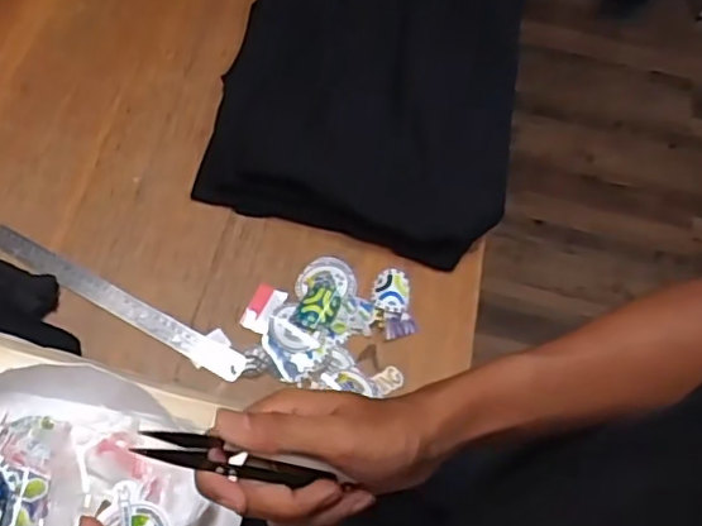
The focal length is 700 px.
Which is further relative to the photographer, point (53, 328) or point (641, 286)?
point (641, 286)

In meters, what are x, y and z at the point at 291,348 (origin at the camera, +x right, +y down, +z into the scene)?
(-0.066, 0.093, 0.762)

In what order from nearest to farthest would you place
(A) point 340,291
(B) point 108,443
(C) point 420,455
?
(C) point 420,455 → (B) point 108,443 → (A) point 340,291

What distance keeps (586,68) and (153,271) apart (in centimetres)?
165.3

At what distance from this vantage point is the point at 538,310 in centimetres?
173.2

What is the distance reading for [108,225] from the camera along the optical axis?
0.783m

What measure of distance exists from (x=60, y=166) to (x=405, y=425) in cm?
60.7

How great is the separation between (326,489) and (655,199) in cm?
177.4

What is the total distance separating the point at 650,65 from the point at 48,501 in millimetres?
2133

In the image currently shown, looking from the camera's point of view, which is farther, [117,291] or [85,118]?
[85,118]

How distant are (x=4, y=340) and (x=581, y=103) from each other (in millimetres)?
1791

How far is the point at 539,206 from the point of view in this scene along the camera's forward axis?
1.834 meters

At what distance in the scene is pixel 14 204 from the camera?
0.781m

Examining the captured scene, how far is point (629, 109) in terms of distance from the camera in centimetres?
206.4

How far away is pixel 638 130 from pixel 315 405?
1.896m

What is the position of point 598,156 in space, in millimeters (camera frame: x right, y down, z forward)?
(641, -279, 1976)

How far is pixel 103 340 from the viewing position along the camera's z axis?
0.750 meters

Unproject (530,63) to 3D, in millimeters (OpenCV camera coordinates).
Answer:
(481, -544, 2036)

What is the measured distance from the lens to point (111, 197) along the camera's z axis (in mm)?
799

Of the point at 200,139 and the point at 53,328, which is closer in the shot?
the point at 53,328

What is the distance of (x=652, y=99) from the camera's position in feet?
6.918

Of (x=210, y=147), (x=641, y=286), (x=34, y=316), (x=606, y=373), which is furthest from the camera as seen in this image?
(x=641, y=286)

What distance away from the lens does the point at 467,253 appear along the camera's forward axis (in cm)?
83.9
